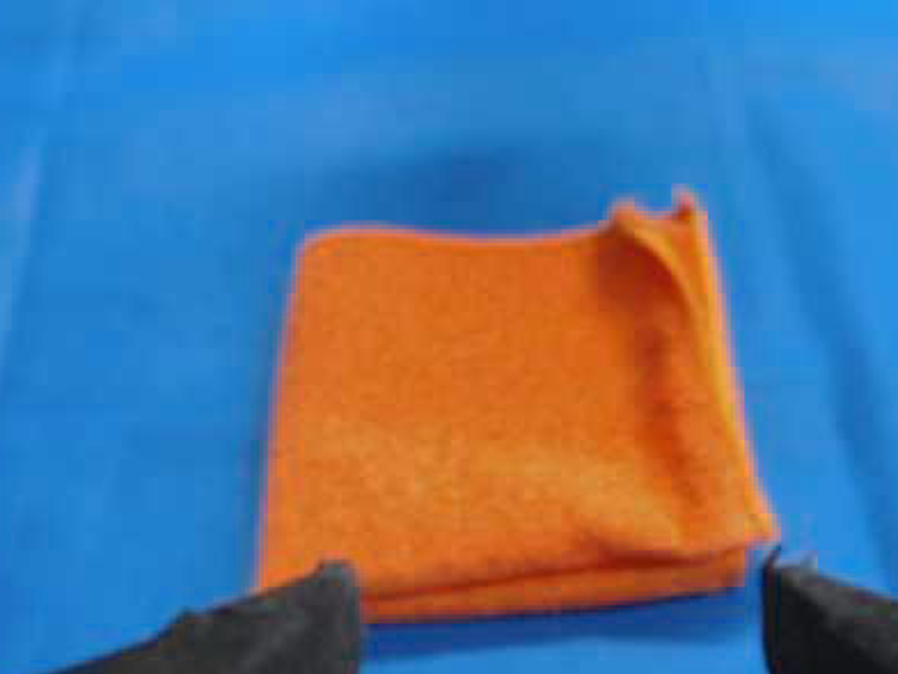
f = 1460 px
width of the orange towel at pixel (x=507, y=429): 0.143m
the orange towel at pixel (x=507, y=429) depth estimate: 0.439m
